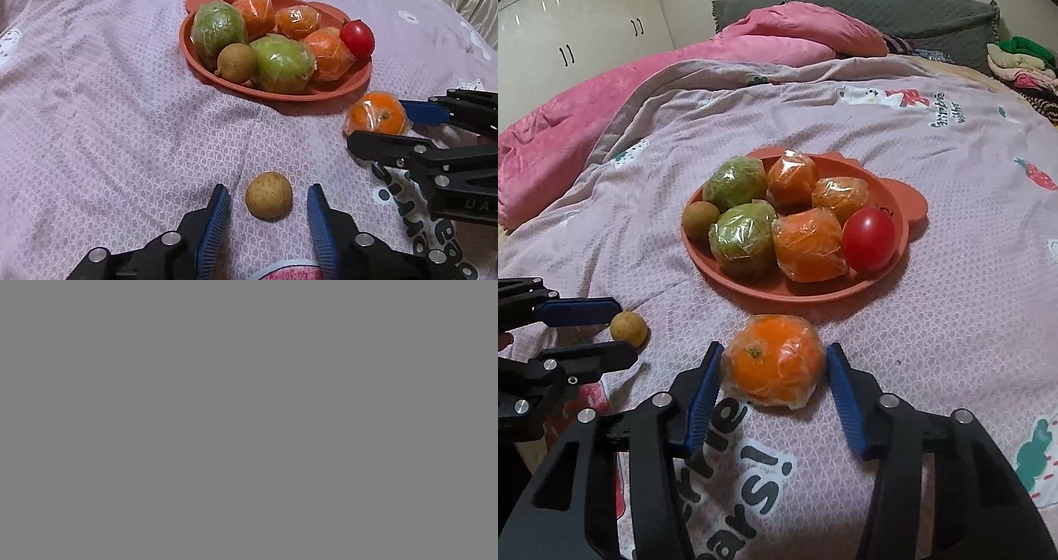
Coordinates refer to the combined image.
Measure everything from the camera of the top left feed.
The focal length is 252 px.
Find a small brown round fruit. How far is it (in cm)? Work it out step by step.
Location: (268, 195)
Edges: (268, 172), (268, 222)
Span in the image = 222 - 172 = 50 px
Actual span: about 2.6 cm
Depth = focal length * actual span / span in the image = 252 * 2.6 / 50 = 13.1 cm
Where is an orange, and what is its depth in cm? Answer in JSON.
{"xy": [377, 115], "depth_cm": 14.7}
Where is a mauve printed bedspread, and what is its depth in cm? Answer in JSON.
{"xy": [83, 115], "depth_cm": 13.0}
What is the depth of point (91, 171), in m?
0.11
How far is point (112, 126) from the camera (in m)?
0.13
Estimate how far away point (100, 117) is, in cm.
13.2
